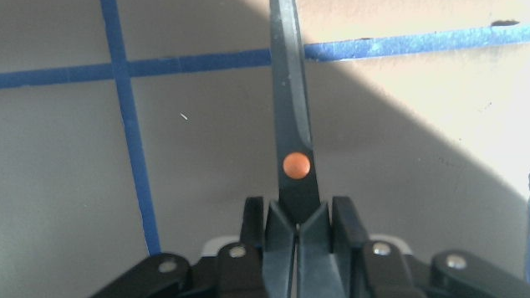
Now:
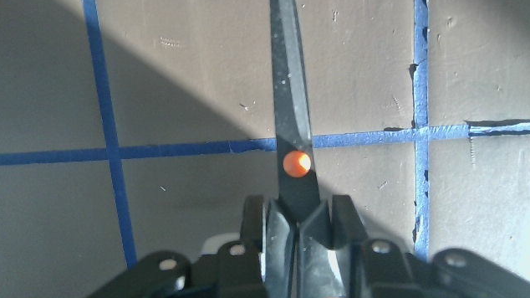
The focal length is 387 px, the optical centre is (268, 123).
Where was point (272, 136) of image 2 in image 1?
[327, 41]
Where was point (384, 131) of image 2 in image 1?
[492, 26]
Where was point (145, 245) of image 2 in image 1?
[164, 192]
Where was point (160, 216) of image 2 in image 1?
[181, 153]
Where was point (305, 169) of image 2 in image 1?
moved
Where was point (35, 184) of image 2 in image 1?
[28, 113]
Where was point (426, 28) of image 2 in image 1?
out of view
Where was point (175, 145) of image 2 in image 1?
[198, 56]
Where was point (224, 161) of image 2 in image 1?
[263, 78]
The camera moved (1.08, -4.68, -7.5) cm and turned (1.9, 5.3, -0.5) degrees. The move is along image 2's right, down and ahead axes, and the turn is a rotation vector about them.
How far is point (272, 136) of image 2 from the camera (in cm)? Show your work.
In image 1: (327, 41)
Lens distortion: small
Corrected for the turn = (327, 41) rotated by (-1.9, -5.3, 0.5) degrees = (291, 55)
Disparity in y = 55 - 136 = -81 px
Pixels from centre = 55 - 123 = -68 px
Depth = (focal length × move down - pixels from centre × move ahead) / disparity = (387 × (-4.68) - (-68) × (-7.5)) / (-81) = (-1811.16 - 510) / (-81) = -2321.16 / (-81) = 28.7 cm
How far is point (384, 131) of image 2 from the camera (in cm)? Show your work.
In image 1: (492, 26)
Lens distortion: small
Corrected for the turn = (492, 26) rotated by (-1.9, -5.3, 0.5) degrees = (446, 45)
Disparity in y = 45 - 131 = -86 px
Pixels from centre = 45 - 123 = -78 px
Depth = (focal length × move down - pixels from centre × move ahead) / disparity = (387 × (-4.68) - (-78) × (-7.5)) / (-86) = (-1811.16 - 585) / (-86) = -2396.16 / (-86) = 27.9 cm
